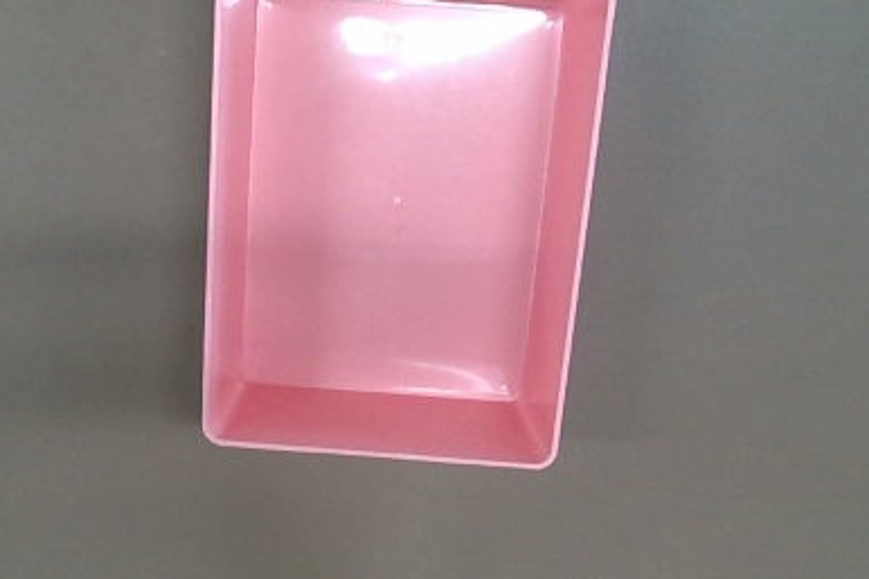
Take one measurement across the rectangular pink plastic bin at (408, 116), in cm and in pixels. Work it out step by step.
Actual span ≈ 25.2 cm
Edges: (211, 195), (586, 222)
Span in pixels = √((586 − 211)² + (222 − 195)²) = 376 px
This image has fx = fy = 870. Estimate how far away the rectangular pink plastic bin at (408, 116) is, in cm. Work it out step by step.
Depth = focal length × actual span / span in pixels = 870 × 25.2 / 376 = 58.3 cm
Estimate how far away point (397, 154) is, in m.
0.645
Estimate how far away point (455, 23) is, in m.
0.621
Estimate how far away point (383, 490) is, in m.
0.707
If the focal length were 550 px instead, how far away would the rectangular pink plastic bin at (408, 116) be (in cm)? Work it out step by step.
Depth = focal length × actual span / span in pixels = 550 × 25.2 / 376 = 36.9 cm
